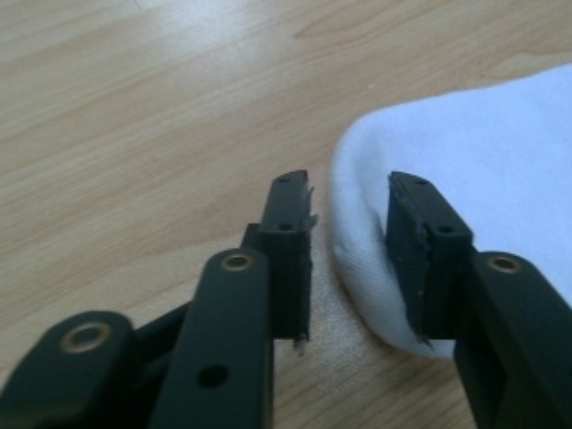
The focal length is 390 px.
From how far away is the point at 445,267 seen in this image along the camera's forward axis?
73 mm

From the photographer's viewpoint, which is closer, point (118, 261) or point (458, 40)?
point (118, 261)

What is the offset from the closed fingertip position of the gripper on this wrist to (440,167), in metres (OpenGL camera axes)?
(0.027, 0.017, -0.005)

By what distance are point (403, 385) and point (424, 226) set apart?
0.047m

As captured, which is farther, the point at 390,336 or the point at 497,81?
the point at 497,81

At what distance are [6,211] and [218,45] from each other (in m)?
0.092

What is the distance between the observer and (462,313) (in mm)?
74

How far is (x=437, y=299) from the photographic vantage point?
75 millimetres

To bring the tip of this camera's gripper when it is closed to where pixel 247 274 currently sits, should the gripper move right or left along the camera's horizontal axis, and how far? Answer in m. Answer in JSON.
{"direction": "left", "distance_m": 0.028}

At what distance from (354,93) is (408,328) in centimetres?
8.7

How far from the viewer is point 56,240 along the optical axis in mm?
123

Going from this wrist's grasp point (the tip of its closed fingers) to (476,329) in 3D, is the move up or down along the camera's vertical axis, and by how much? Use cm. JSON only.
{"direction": "down", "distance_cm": 1.9}

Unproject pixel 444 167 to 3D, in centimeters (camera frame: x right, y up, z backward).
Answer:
(4.9, 1.5, -11.7)

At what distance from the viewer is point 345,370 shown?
101mm

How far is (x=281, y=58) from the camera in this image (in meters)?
0.148

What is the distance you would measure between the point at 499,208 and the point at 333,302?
0.198ft

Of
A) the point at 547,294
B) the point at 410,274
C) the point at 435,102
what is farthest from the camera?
the point at 435,102

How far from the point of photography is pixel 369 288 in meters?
0.090

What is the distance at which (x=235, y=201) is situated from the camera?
0.406 feet

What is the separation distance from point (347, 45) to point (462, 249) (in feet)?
0.345

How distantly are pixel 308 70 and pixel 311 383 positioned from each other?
0.351 feet

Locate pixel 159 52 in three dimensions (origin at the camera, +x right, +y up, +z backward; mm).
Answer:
(-47, 62, -153)

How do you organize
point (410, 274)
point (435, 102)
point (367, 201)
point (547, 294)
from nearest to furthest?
point (547, 294), point (410, 274), point (367, 201), point (435, 102)

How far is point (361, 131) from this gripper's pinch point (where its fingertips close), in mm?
27

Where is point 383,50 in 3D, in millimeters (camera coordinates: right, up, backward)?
(38, 63, -146)

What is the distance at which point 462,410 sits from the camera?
0.094 m
